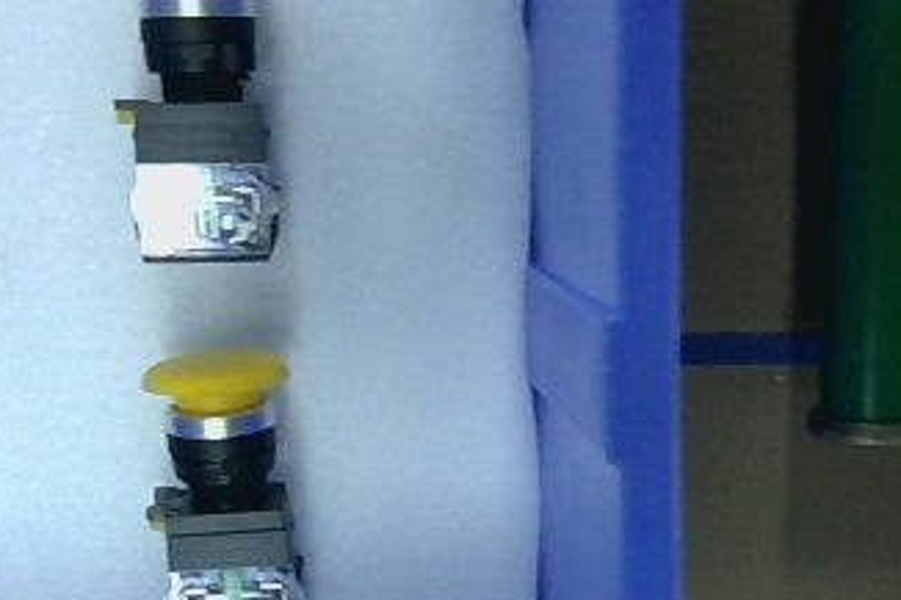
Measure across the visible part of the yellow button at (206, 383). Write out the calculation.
Real size ≈ 3.6 cm
Edge pixels: (148, 390), (285, 375)
Size in pixels = √((285 − 148)² + (390 − 375)²) = 138 px
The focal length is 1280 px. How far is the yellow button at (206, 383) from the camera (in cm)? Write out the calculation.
Depth = focal length × real size / size in pixels = 1280 × 3.6 / 138 = 33.4 cm
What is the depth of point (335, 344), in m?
0.361
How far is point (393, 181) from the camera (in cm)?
35.4
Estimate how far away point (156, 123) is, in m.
0.321
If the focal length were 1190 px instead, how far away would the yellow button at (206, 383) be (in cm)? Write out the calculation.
Depth = focal length × real size / size in pixels = 1190 × 3.6 / 138 = 31.0 cm
